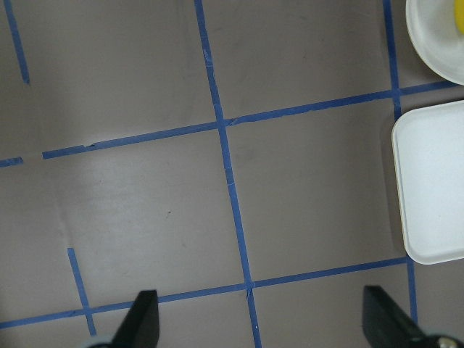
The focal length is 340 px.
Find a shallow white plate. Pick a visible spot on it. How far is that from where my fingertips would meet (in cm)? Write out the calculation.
Where the fingertips would meet: at (258, 295), depth ≈ 16.0 cm
Shallow white plate: at (428, 135), depth ≈ 45.6 cm
Forward = object depth − fingertip depth = 45.6 − 16.0 = 29.6 cm
Right of the fingertips ≈ 25.2 cm
Down from the fingertips ≈ -10.9 cm
Total distance = √(forward² + right² + down²) = √(29.6² + 25.2² + (-10.9)²) = 40.4 cm
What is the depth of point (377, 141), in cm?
45.9
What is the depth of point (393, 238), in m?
0.483
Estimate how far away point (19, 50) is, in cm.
44.0
